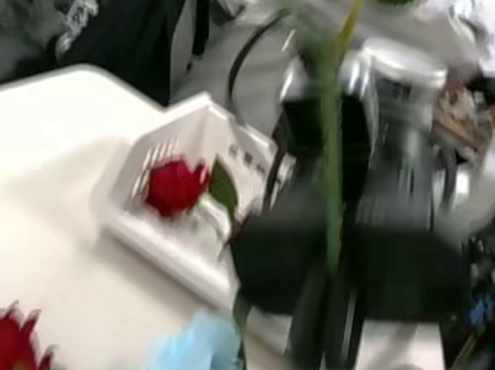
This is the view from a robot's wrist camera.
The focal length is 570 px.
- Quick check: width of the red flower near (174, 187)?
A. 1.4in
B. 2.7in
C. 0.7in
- B
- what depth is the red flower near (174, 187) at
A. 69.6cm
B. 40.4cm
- A
